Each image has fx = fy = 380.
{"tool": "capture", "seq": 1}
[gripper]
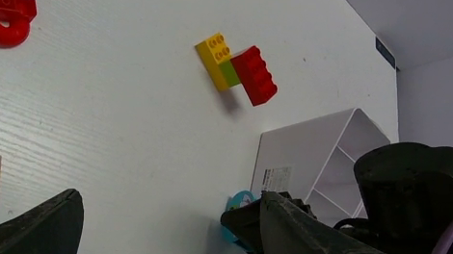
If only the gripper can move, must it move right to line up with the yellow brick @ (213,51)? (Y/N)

Y

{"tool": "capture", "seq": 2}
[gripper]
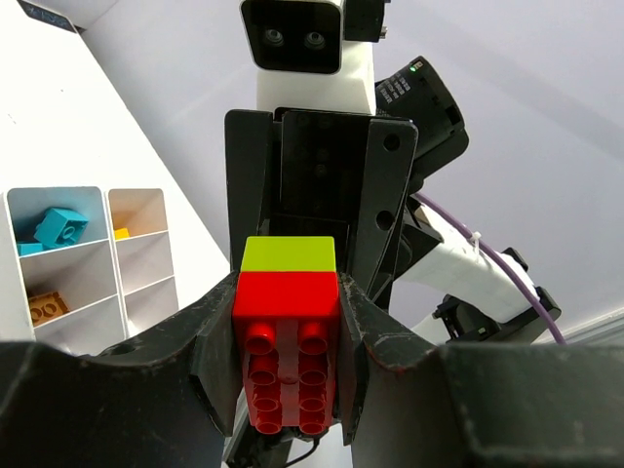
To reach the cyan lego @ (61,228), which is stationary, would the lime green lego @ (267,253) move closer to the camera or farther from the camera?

farther

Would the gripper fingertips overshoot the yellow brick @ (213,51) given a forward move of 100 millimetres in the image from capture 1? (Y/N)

N

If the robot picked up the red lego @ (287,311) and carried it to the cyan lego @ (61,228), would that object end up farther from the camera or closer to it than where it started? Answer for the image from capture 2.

farther

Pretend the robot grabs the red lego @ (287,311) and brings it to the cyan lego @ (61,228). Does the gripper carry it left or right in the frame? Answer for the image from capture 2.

left

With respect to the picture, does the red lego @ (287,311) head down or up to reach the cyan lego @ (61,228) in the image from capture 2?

up

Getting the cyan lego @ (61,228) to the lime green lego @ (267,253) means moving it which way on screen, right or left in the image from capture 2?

right

